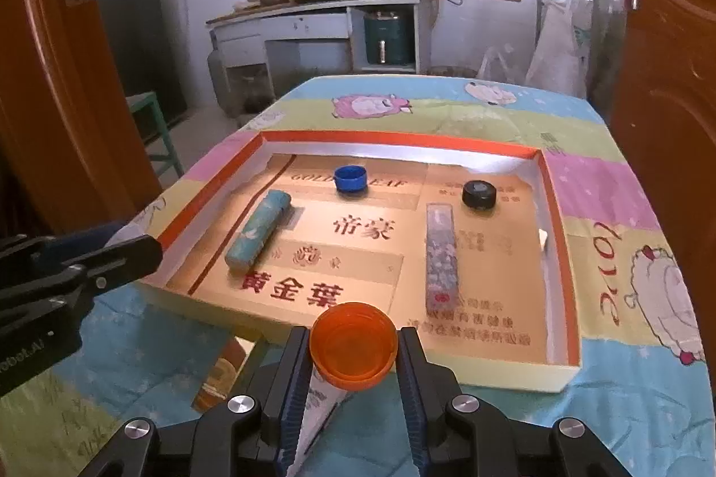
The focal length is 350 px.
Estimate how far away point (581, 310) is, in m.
0.202
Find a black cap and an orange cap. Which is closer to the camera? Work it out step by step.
Black cap: pixel (478, 193), depth ~ 27.8 cm
Orange cap: pixel (352, 339), depth ~ 11.3 cm
Compare the depths: 11.3 < 27.8
Answer: orange cap
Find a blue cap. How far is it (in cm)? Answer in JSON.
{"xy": [349, 178], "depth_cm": 32.2}
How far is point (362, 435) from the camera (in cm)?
16.4
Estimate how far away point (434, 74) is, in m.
1.713
